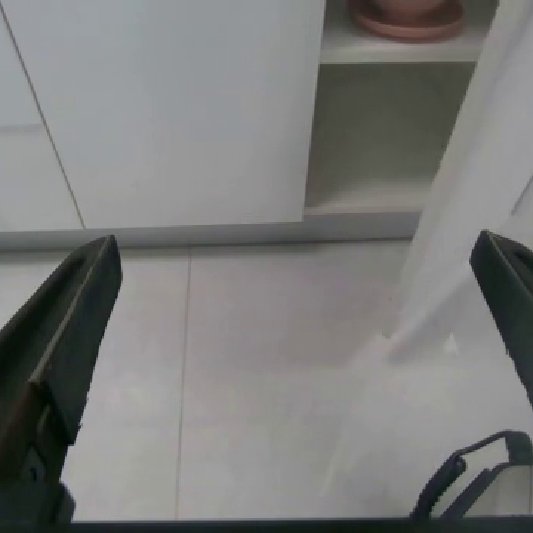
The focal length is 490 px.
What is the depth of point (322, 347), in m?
0.856
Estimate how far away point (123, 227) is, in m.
0.874
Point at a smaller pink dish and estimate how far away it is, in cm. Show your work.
Pixel: (437, 27)
Edge pixels: (356, 21), (462, 21)
Apparent size = 462 - 356 = 106 px
Physical size ~ 15.4 cm
Distance = focal length * physical size / apparent size = 490 * 15.4 / 106 = 71.2 cm
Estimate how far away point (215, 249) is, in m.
0.992
